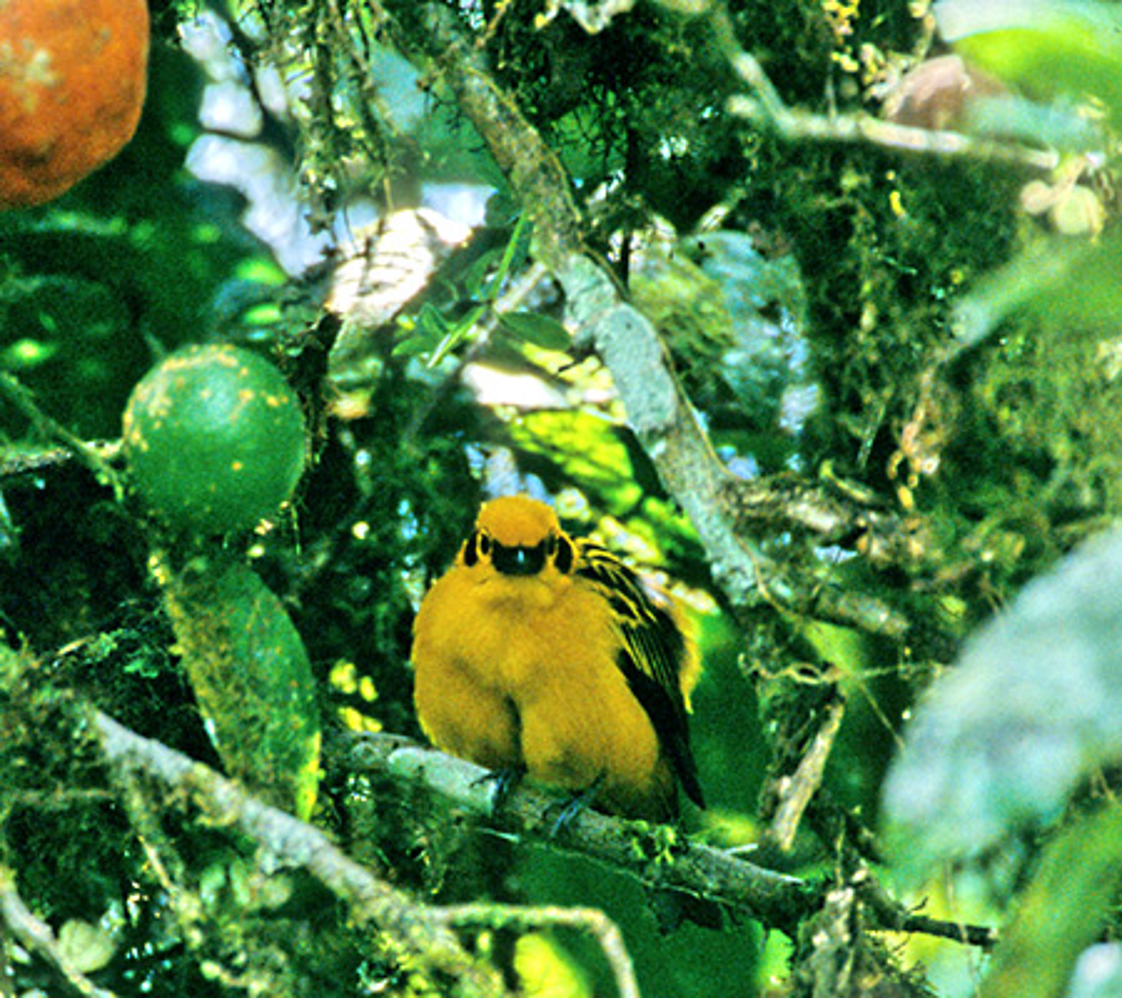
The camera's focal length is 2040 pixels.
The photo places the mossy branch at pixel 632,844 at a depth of 50cm.
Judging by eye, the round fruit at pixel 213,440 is 45cm from the camera.
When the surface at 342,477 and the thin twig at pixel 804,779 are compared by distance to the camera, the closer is the thin twig at pixel 804,779.
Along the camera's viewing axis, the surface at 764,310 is 60cm out.
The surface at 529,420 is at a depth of 64cm.
